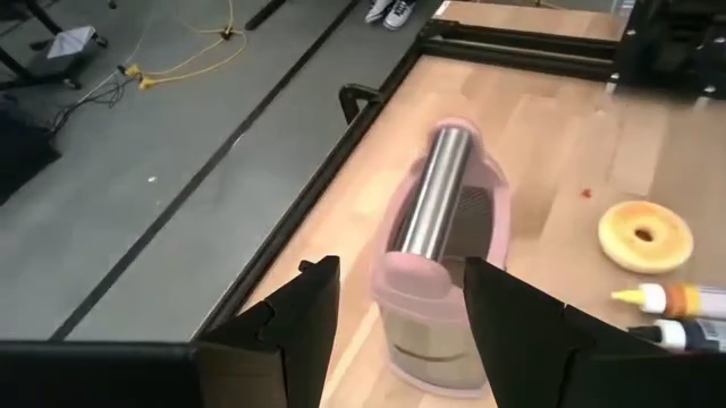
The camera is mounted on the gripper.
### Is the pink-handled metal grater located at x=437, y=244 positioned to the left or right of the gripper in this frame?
Right

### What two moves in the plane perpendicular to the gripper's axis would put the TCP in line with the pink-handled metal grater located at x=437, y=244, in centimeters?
Right by 2.6 centimeters, then down by 2.7 centimeters

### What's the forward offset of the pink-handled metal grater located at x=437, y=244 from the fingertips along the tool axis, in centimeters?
About 7.5 centimeters

